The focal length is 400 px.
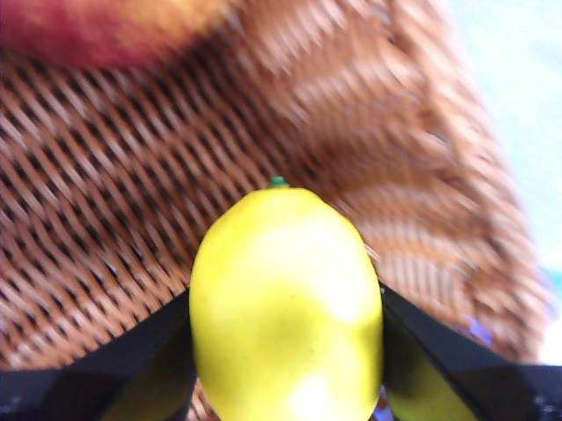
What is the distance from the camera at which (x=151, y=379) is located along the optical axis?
0.083 meters

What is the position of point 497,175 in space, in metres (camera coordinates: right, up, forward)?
(0.060, 0.010, 0.112)

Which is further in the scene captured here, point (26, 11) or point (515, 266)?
point (515, 266)

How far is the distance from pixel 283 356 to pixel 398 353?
0.100 feet

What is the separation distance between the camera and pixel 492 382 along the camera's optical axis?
6.2 cm

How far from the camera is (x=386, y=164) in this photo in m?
0.130

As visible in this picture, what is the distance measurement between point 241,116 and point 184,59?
0.090 ft

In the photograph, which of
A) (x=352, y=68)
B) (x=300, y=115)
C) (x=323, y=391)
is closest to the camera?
(x=323, y=391)

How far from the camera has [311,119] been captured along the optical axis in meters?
0.141

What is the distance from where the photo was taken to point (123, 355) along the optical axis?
84mm

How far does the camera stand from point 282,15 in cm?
12.2

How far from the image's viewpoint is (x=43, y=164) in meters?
0.142

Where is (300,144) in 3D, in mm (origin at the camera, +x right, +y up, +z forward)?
(7, 25, 152)

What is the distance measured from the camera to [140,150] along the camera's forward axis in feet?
0.484

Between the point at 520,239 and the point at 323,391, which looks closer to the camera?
the point at 323,391

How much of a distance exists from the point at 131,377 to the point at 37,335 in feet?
0.345

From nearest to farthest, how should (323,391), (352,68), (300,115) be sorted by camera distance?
1. (323,391)
2. (352,68)
3. (300,115)

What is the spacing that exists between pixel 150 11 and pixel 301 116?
58 mm

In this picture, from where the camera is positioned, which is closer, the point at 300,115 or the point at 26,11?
the point at 26,11

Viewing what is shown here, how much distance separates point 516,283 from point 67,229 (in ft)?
0.505

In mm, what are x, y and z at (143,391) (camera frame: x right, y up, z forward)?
(-27, -36, 80)

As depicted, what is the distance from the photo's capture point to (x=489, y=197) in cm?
11.4

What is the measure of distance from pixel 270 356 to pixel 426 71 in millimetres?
80
